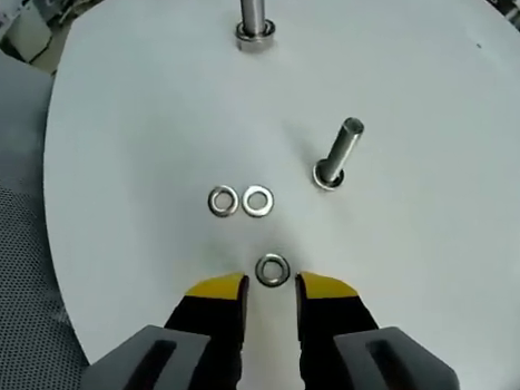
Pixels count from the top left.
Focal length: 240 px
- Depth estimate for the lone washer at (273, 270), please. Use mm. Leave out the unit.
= 123
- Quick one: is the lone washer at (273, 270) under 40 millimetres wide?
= yes
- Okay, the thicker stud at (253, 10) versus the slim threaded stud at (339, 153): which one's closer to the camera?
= slim threaded stud
